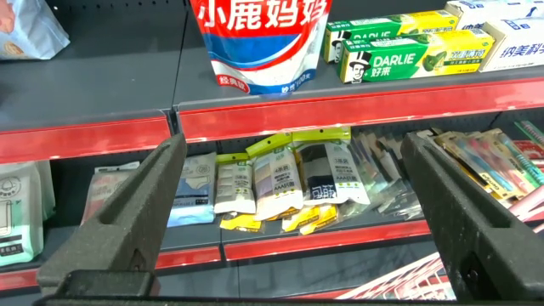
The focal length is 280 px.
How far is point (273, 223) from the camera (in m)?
0.685
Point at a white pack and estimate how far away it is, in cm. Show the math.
Pixel: (235, 200)
Edge pixels: (217, 184), (251, 184)
Apparent span = 251 - 217 = 34 px
Actual span ~ 8.6 cm
Depth = focal length * actual span / apparent span = 280 * 8.6 / 34 = 70.8 cm
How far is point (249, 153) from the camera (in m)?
0.772
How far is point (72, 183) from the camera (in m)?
0.765
